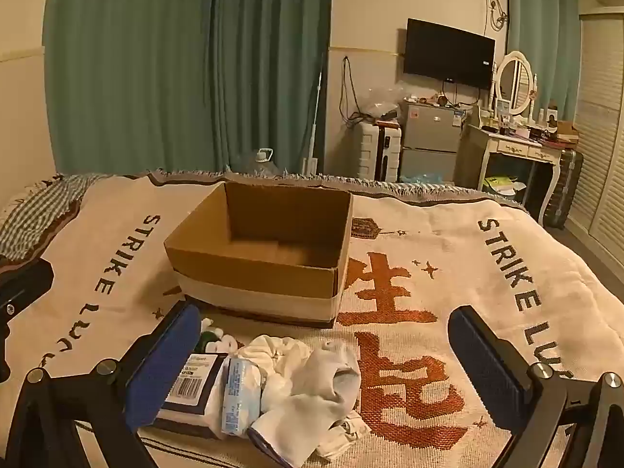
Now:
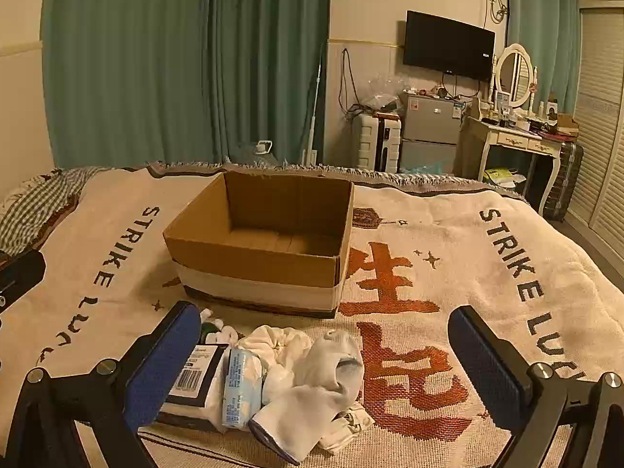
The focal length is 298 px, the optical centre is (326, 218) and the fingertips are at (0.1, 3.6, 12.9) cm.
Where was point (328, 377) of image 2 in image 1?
[325, 386]
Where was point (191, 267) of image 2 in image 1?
[192, 277]
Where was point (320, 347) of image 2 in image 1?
[318, 357]
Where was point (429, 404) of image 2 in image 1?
[425, 413]
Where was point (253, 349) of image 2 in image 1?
[252, 358]
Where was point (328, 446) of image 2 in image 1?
[325, 453]
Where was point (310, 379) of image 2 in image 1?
[308, 388]
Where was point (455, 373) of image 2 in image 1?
[451, 382]
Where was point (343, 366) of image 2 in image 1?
[341, 375]
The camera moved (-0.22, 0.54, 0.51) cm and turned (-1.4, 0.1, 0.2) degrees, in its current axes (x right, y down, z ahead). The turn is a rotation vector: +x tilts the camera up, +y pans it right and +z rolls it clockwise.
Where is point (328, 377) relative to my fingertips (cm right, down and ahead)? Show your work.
In image 1: (325, 386)
Lens distortion: too large to triangulate
Estimated depth ~ 21.8 cm
Right of the camera ~ 0.2 cm
Down from the camera ~ 13.0 cm
From the fingertips = (right, down, depth) - fingertips = (0.2, 13.0, 21.8) - (0.1, 3.6, 12.9) = (0.1, 9.4, 8.9) cm
Would closing now pinch that exact spot? no
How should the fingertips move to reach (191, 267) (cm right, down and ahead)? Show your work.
In image 1: (192, 277)
Lens distortion: too large to triangulate
Estimated depth ~ 33.8 cm
Right of the camera ~ -16.6 cm
Down from the camera ~ 6.1 cm
From the fingertips = (right, down, depth) - fingertips = (-16.6, 6.1, 33.8) - (0.1, 3.6, 12.9) = (-16.7, 2.5, 20.9) cm
Would closing now pinch that exact spot? no
